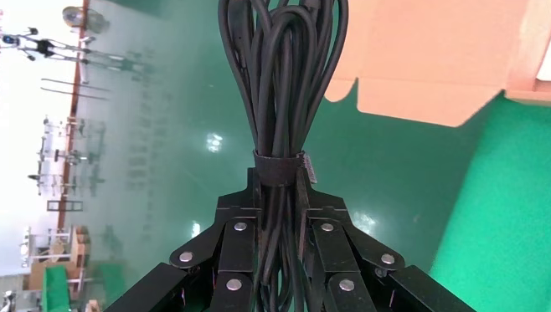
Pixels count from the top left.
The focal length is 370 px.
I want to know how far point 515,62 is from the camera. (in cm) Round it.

34 cm.

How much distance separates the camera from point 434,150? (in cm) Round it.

41 cm.

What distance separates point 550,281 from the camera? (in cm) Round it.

32 cm.

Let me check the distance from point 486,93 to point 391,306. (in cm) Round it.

31 cm.

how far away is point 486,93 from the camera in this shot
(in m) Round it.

0.35 m.

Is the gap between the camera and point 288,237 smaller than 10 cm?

No.

